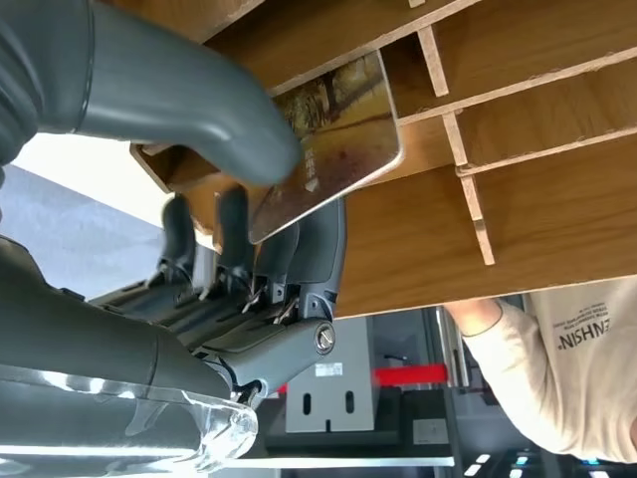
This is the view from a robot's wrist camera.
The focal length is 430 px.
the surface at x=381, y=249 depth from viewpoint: 19.4 centimeters
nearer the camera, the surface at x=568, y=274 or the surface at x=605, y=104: the surface at x=605, y=104
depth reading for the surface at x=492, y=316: 68.9 centimeters
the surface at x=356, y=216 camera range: 20.9 centimeters
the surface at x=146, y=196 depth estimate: 38.7 centimeters
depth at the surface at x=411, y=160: 19.2 centimeters
